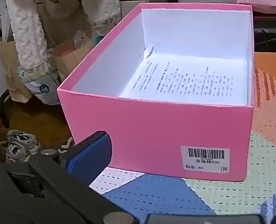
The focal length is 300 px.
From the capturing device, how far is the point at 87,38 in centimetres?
125.8

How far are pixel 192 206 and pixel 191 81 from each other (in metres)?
0.239

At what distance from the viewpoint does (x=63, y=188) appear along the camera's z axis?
0.267ft

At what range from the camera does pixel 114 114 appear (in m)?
0.300

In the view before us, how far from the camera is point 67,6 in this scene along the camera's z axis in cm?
139.6

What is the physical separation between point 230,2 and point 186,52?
0.718m

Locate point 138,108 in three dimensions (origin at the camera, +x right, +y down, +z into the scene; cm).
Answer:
(0.0, -0.3, 28.5)

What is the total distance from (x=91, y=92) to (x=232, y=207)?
223 millimetres

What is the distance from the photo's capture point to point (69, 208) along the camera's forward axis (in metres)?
0.070

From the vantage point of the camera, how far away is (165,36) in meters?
0.540

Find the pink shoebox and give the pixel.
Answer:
(160, 98)

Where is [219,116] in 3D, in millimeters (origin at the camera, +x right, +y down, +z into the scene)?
(73, 5, 261)

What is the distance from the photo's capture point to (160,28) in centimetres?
53.3

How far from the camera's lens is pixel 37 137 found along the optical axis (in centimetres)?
149.0

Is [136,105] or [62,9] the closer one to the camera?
[136,105]

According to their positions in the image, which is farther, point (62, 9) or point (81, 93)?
point (62, 9)

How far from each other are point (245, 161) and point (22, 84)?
1383 millimetres
